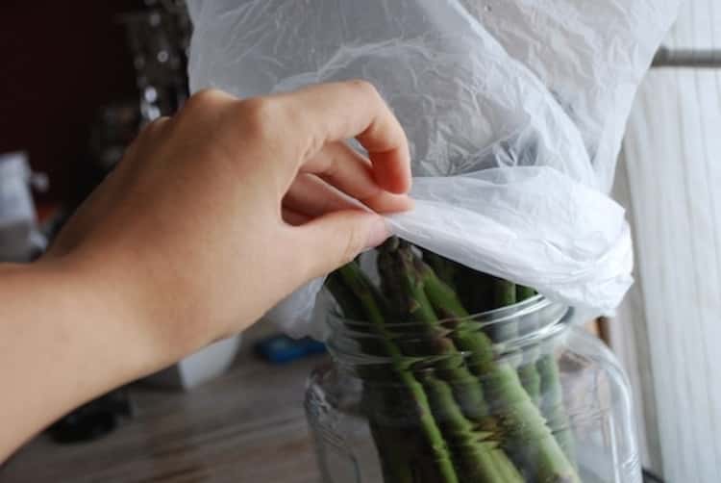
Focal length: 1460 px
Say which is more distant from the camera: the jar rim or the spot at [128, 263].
Seen from the camera, of the jar rim and the spot at [128, 263] the further one is the jar rim.
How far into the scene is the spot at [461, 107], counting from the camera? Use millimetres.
The spot at [461, 107] has a depth from the camera of 543 mm.
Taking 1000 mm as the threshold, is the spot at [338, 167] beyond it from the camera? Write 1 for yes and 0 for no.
0
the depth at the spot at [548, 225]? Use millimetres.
The z-distance from the camera to the spot at [548, 225] is 544 mm.
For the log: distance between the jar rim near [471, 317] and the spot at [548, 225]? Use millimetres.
The actual distance between the jar rim near [471, 317] and the spot at [548, 225] is close to 47 mm.
